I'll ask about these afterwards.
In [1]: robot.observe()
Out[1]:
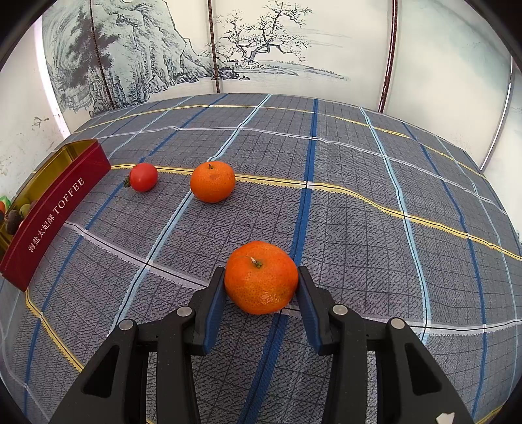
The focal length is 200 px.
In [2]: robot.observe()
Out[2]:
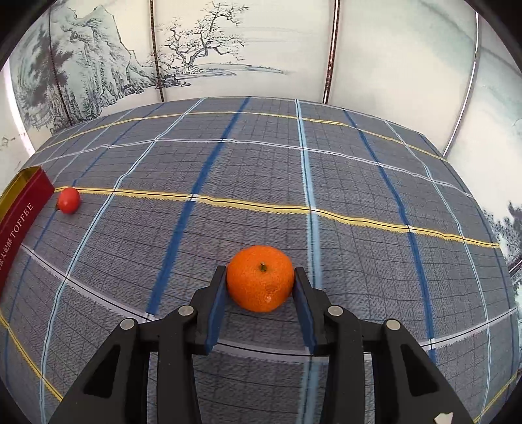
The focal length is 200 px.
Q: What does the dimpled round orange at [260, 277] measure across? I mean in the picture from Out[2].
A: Roughly 3.6 centimetres.
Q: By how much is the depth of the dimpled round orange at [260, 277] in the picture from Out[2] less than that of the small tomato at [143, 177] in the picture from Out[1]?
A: 7.4 centimetres.
